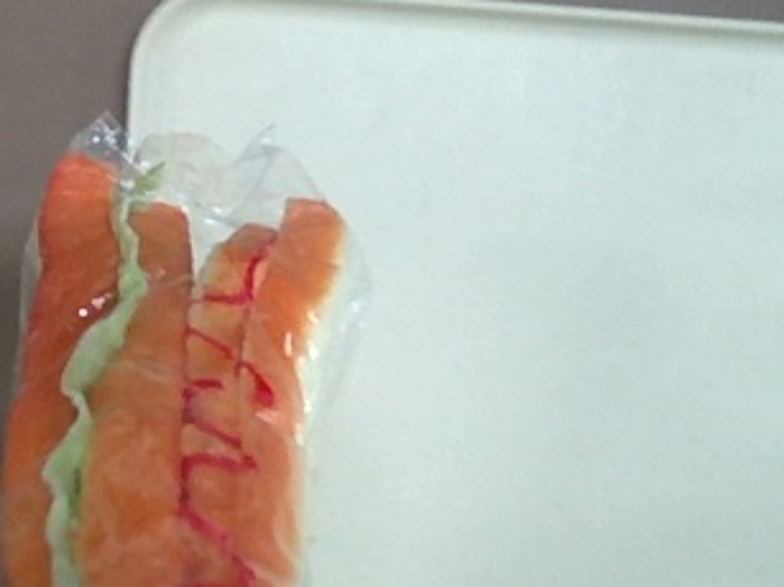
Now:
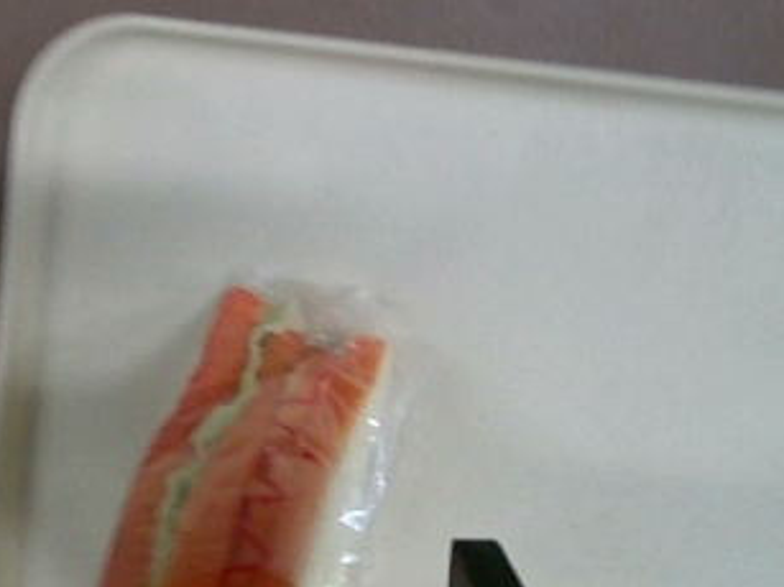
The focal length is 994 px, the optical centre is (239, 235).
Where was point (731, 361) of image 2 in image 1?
[697, 232]
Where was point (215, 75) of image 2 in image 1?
[285, 26]
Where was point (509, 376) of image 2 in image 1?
[527, 254]
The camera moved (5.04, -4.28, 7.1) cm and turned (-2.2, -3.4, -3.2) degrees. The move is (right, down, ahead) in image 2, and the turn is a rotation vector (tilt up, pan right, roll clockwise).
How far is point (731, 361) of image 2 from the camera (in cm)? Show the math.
Match in image 1: (697, 232)
Lens distortion: small
Without the rotation = (697, 232) rotated by (2.2, 3.4, 3.2) degrees = (771, 221)
Shift in y = 221 − 361 = -140 px
Pixels from centre = 221 − 235 = -14 px
Depth = (focal length × move down − pixels from centre × move ahead) ÷ shift = (994 × (-4.28) − (-14) × 7.1) ÷ (-140) = (-4254.32 − (-99.4)) ÷ (-140) = -4154.92 ÷ (-140) = 29.7 cm
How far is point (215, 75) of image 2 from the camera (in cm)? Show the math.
Match in image 1: (285, 26)
Lens distortion: small
Without the rotation = (285, 26) rotated by (2.2, 3.4, 3.2) degrees = (358, -11)
Shift in x = 358 − 215 = 143 px
Pixels from centre = 358 − 239 = 119 px
Depth = (focal length × move right − pixels from centre × move ahead) ÷ shift = (994 × 5.04 − 119 × 7.1) ÷ 143 = (5009.76 − 844.9) ÷ 143 = 4164.86 ÷ 143 = 29.1 cm
